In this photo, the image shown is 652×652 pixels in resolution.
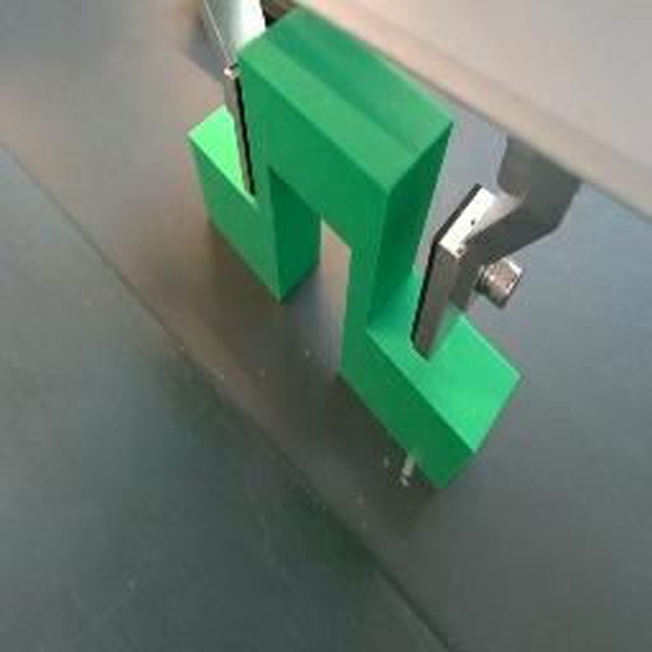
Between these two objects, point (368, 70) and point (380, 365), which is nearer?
point (368, 70)

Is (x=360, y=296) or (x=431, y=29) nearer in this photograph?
(x=431, y=29)

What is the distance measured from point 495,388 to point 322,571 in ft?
0.26

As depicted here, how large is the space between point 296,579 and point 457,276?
0.284 feet

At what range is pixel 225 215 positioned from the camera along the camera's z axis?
20.4 cm

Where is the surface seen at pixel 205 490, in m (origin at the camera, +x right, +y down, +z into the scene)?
(-0.038, 0.042, 0.134)

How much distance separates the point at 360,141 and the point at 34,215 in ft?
0.58

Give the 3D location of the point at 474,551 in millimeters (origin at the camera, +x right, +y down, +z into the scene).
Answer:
(65, 70, 164)

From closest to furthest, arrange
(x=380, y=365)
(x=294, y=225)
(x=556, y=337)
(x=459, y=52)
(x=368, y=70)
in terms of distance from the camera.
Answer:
1. (x=459, y=52)
2. (x=368, y=70)
3. (x=380, y=365)
4. (x=294, y=225)
5. (x=556, y=337)

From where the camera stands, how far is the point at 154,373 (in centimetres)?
16.2

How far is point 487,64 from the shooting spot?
67 millimetres

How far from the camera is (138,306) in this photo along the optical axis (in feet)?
0.62

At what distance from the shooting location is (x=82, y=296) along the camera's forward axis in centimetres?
17.3

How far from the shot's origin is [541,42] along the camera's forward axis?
0.197 ft

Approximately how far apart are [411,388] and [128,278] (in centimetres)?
15.5

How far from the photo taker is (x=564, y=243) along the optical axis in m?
0.22

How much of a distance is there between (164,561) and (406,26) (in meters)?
0.12

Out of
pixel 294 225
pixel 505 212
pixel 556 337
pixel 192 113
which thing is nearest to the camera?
pixel 505 212

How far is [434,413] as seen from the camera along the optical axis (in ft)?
0.46

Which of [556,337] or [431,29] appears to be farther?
[556,337]

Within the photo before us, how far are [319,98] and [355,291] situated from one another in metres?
0.05

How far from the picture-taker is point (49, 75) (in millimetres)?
272

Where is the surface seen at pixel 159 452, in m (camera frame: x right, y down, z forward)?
(-0.055, 0.032, 0.135)
